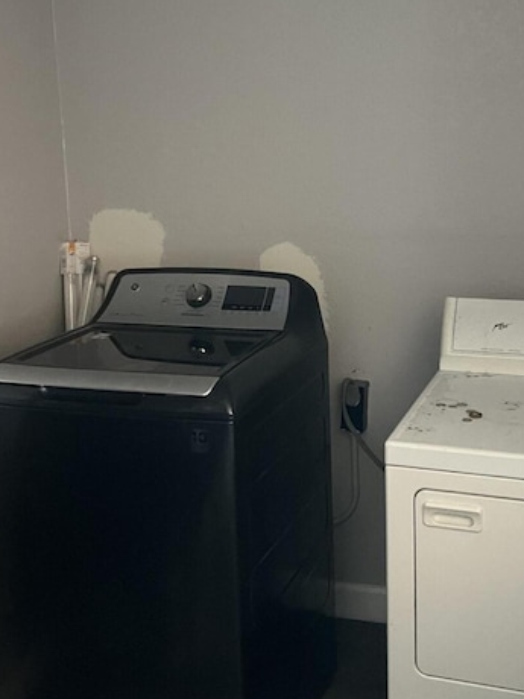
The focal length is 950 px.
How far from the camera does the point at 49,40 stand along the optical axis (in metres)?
2.48

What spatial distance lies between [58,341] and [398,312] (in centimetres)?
82

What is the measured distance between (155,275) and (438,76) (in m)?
0.85

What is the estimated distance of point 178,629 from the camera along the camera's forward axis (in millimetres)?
1849

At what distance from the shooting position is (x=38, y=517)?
6.30ft

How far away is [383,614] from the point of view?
8.36ft

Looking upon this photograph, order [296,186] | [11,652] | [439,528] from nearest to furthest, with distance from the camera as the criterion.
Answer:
1. [439,528]
2. [11,652]
3. [296,186]

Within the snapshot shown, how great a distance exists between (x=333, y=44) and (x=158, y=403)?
1.05 metres

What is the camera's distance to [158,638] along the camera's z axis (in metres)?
1.87

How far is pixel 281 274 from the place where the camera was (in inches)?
89.4

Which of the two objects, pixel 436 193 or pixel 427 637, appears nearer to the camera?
pixel 427 637

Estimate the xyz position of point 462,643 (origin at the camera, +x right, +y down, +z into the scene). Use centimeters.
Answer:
(35, 50, 169)

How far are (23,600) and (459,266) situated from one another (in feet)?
4.00

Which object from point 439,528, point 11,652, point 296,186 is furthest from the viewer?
point 296,186

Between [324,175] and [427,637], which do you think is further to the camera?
[324,175]

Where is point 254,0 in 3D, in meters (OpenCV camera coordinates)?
(-0.02, -0.87, 2.32)

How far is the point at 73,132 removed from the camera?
2552mm

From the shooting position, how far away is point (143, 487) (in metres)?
1.81

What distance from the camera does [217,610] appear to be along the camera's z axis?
181cm

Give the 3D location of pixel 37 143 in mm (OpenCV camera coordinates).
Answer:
(-581, -533, 2452)

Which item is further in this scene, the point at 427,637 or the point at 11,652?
the point at 11,652

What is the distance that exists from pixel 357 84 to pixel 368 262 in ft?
1.45

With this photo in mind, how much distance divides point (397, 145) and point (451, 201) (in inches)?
7.6
